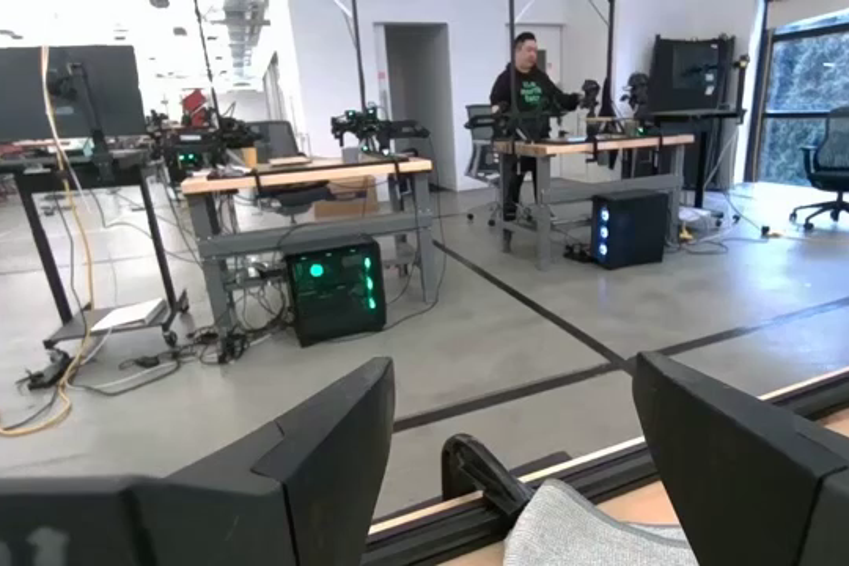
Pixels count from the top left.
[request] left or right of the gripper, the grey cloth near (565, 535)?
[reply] right
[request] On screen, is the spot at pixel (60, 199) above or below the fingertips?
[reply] above
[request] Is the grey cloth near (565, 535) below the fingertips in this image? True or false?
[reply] true
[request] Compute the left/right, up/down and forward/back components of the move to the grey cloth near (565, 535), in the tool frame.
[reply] 4.6 centimeters right, 17.2 centimeters down, 12.3 centimeters forward
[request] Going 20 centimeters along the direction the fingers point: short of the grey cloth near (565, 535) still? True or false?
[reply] false
